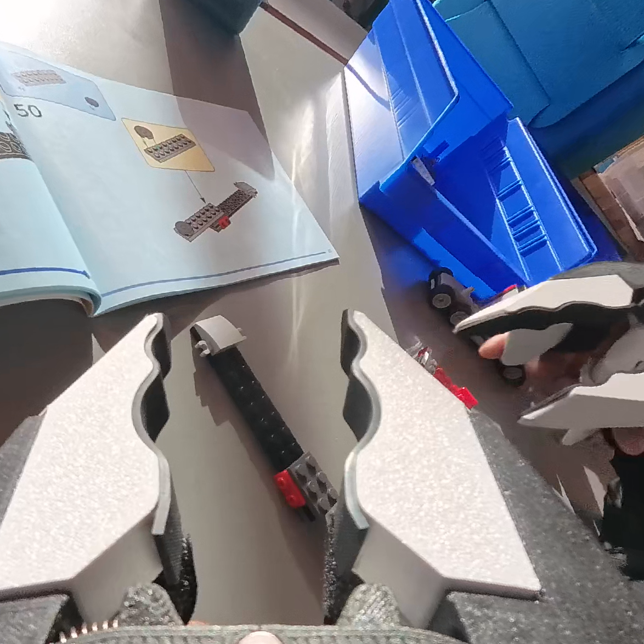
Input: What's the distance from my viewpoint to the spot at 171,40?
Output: 30.3 centimeters
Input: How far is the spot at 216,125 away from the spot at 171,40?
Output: 7.2 centimeters
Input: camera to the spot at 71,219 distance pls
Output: 16.2 centimeters
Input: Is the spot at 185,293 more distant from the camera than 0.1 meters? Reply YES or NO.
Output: YES
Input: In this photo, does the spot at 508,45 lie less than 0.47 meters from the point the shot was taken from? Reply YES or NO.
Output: NO
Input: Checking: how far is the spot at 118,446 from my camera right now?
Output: 7.7 centimeters
